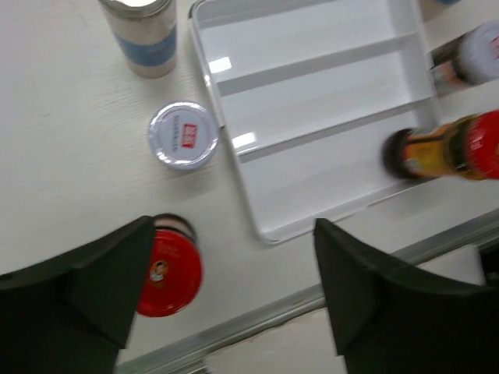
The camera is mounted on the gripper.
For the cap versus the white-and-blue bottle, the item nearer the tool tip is the cap.
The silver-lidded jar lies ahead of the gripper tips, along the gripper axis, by 0.121 meters.
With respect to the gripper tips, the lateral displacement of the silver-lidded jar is 0.047 meters to the left.
